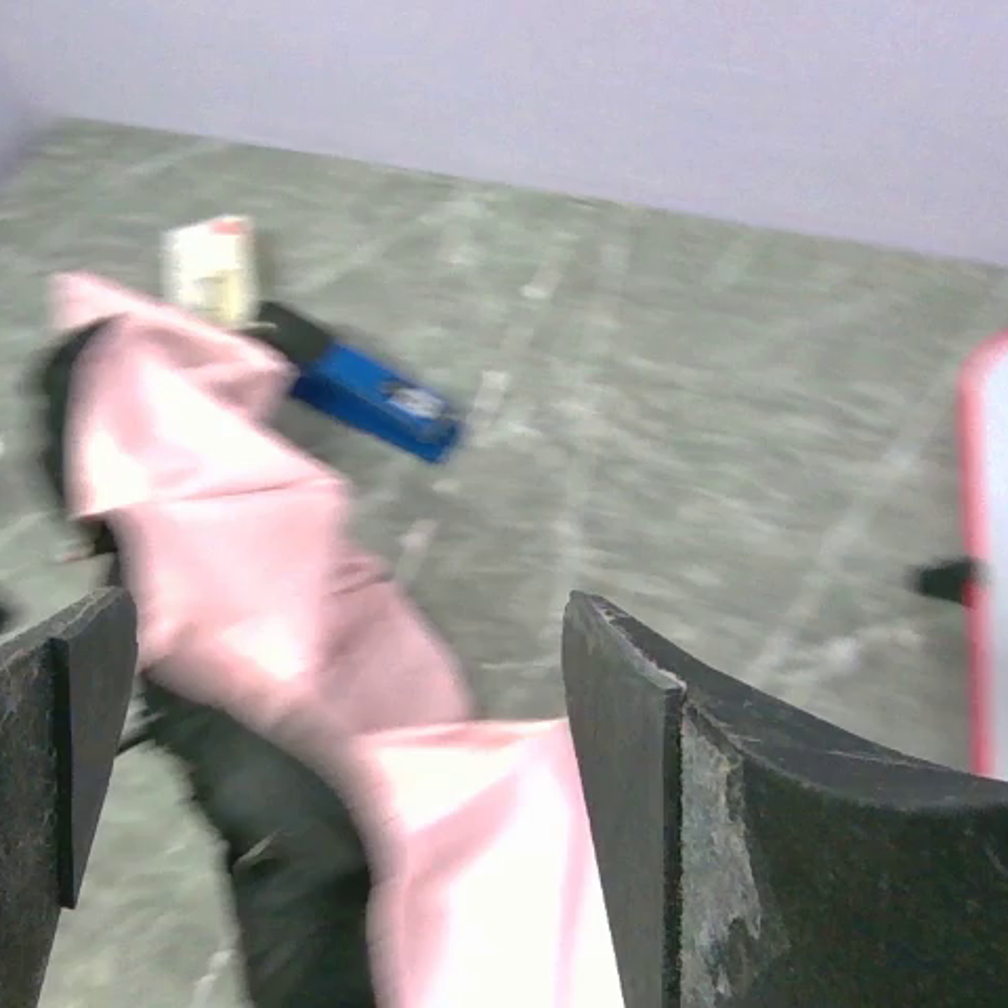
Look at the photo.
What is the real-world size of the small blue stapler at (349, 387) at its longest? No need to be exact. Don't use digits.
one hundred forty-four millimetres
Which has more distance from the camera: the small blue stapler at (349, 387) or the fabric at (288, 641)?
the small blue stapler
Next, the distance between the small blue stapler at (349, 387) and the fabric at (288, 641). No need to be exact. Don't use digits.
one hundred eighty-seven millimetres
